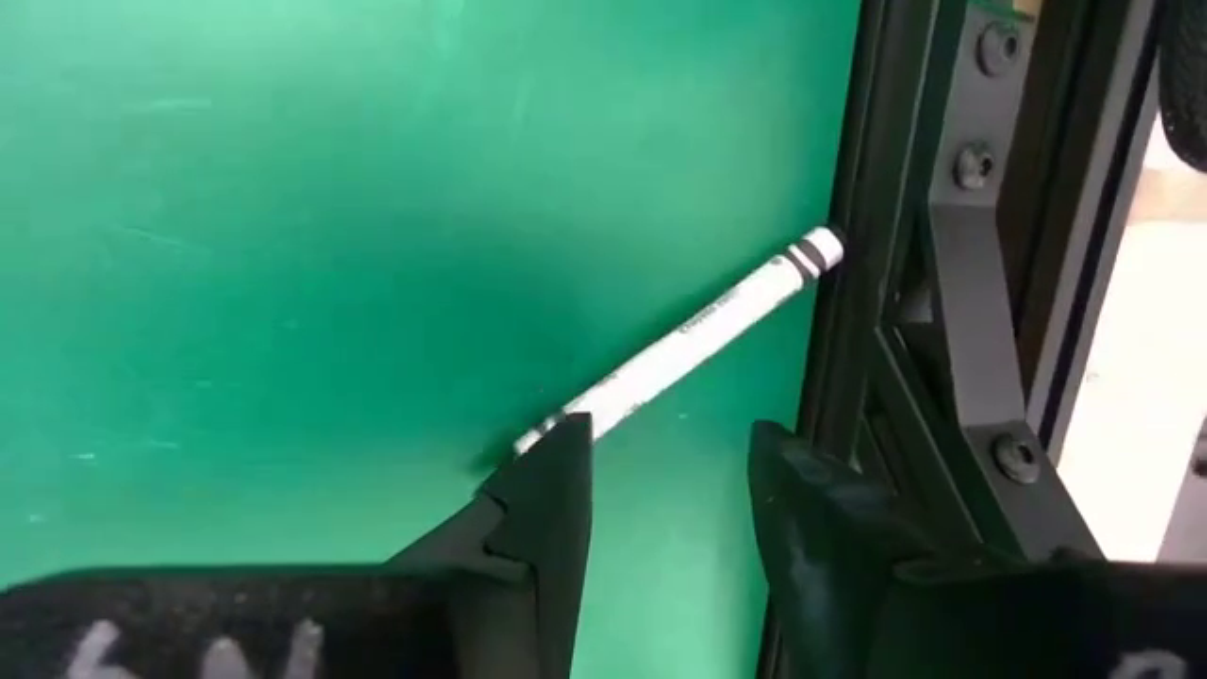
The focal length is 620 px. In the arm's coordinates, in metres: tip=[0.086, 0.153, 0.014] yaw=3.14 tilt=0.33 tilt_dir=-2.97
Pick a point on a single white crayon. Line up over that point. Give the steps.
Single white crayon: pixel (681, 349)
Spot straight below the gripper: (637, 415)
Error right in the image ≈ 0.009 m
Error up in the image ≈ 0.013 m
Image right, in the arm's axes = (cos(yaw), sin(yaw)) = (cos(3.14), sin(3.14)) = (-1.000, 0.002)
Image up, in the arm's axes = (-sin(yaw), cos(yaw)) = (-0.002, -1.000)
Move = error right × image right + error up × image up = 0.009 × (-1.000, 0.002) + 0.013 × (-0.002, -1.000) = (-0.009, -0.013) m
New position = tip + move = (0.086, 0.153) + (-0.009, -0.013) = (0.077, 0.140) m
Length of the move = √((-0.009)² + (-0.013)²) = 0.016 m
Lined up before moving (within 0.02 m)? 0.016 < 0.02, so yes
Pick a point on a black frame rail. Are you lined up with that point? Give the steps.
Black frame rail: pixel (906, 283)
Spot straight below the gripper: (637, 415)
Error right in the image ≈ 0.052 m
Error up in the image ≈ 0.026 m
Image right, in the arm's axes = (cos(yaw), sin(yaw)) = (cos(3.14), sin(3.14)) = (-1.000, 0.002)
Image up, in the arm's axes = (-sin(yaw), cos(yaw)) = (-0.002, -1.000)
Move = error right × image right + error up × image up = 0.052 × (-1.000, 0.002) + 0.026 × (-0.002, -1.000) = (-0.052, -0.026) m
New position = tip + move = (0.086, 0.153) + (-0.052, -0.026) = (0.034, 0.127) m
Length of the move = √((-0.052)² + (-0.026)²) = 0.058 m
Lined up (within 0.02 m)? 0.058 ≥ 0.02, so no
